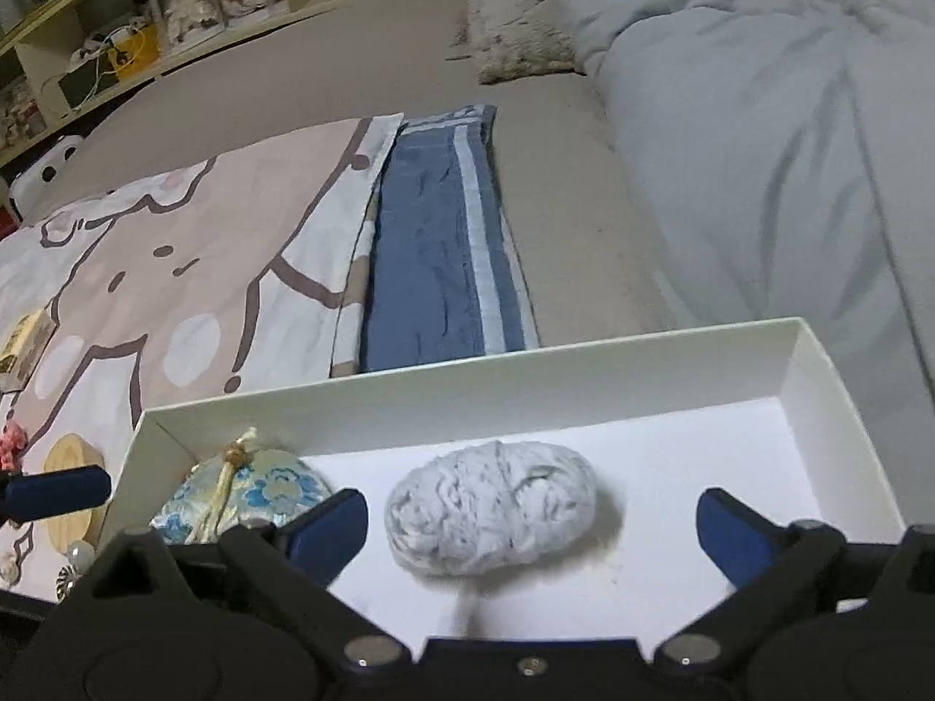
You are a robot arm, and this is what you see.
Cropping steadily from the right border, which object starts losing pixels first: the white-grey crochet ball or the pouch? the white-grey crochet ball
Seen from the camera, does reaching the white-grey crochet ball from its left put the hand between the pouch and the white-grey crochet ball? yes
